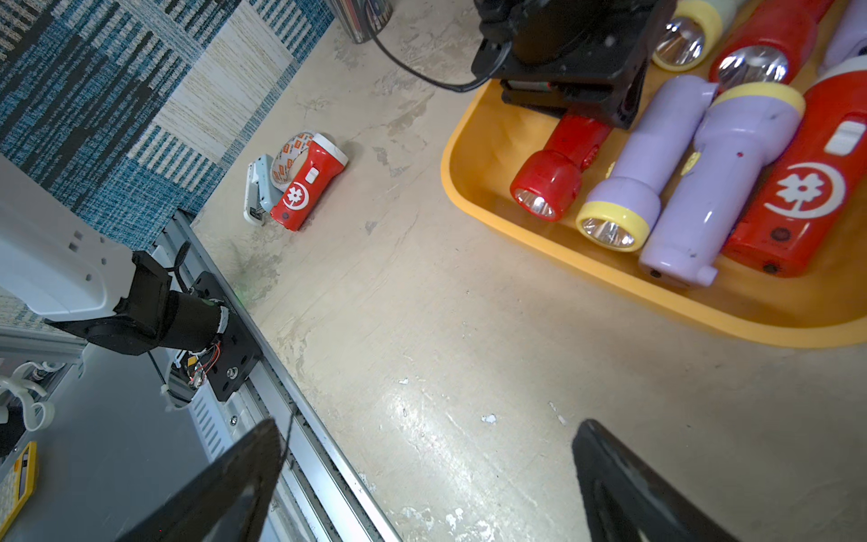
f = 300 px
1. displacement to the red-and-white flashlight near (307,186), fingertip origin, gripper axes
15.7 cm left, then 0.2 cm up, then 32.7 cm forward
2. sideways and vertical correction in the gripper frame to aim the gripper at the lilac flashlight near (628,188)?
13.9 cm right, then 4.0 cm up
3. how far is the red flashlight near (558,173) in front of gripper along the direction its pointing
~17.7 cm
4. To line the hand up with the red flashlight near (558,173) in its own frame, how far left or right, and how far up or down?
9.8 cm right, then 4.4 cm up
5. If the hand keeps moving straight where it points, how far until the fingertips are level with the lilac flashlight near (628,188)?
~15.3 cm
